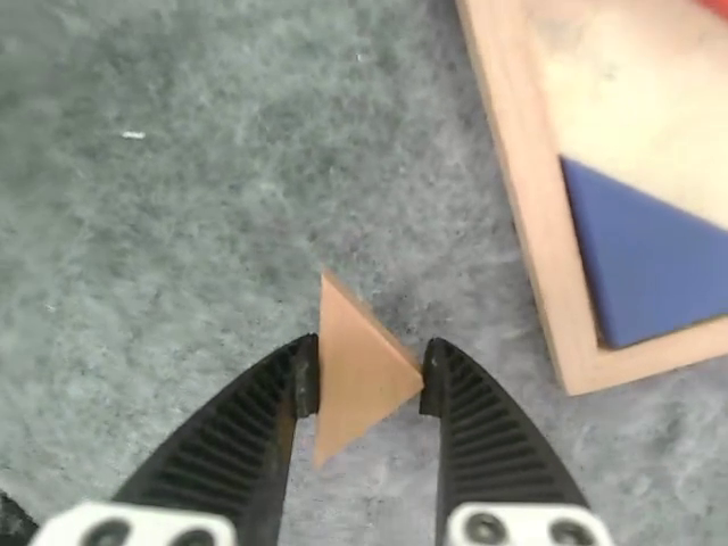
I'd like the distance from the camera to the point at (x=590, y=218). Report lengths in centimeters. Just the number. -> 11.2
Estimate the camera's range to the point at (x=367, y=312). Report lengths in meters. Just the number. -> 0.119
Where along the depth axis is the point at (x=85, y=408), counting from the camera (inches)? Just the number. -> 5.5
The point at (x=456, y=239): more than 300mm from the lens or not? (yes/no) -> no
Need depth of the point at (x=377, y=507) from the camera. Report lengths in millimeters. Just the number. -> 154
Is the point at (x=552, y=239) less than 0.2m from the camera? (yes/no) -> yes
